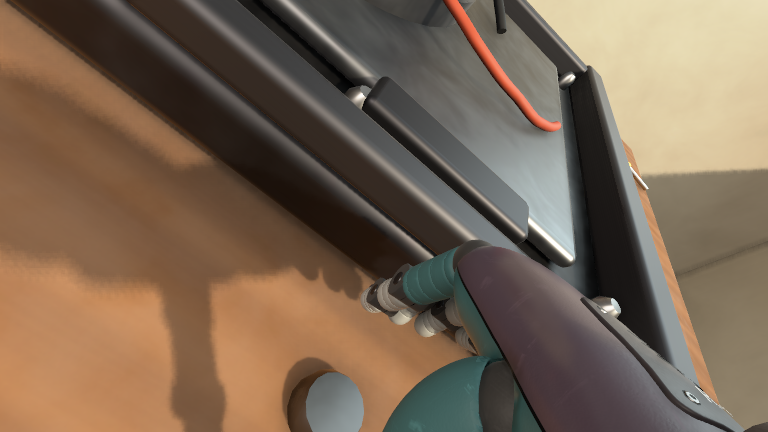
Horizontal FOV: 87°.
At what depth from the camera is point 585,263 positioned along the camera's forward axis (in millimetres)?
378

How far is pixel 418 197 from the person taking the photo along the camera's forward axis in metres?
0.222

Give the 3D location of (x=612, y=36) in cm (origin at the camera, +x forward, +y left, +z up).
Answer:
(202.7, -113.1, 88.9)

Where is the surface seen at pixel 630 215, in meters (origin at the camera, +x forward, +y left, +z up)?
(0.391, -0.235, 0.000)

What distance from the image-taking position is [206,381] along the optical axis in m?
0.188

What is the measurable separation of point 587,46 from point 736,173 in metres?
1.126

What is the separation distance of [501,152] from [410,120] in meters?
0.118

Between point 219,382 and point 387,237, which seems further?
point 387,237

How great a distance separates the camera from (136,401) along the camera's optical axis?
169mm

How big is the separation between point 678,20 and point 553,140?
207.6cm

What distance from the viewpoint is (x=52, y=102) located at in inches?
8.27

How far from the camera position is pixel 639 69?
208.4 centimetres

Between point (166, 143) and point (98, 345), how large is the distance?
0.118m

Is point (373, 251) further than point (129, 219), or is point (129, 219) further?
point (373, 251)

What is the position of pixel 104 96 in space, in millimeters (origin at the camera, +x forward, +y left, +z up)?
(229, 157, 67)

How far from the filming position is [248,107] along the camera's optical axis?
0.221 metres

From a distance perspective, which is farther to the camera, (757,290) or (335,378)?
(757,290)

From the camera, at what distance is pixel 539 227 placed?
31.2 centimetres

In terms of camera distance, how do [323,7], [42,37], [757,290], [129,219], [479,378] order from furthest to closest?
[757,290] > [323,7] > [42,37] > [129,219] > [479,378]

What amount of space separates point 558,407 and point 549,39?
715mm

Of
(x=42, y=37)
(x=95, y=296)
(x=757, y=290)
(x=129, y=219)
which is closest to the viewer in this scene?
(x=95, y=296)

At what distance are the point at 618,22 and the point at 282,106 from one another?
2312mm

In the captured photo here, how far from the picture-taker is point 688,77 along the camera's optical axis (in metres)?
2.046
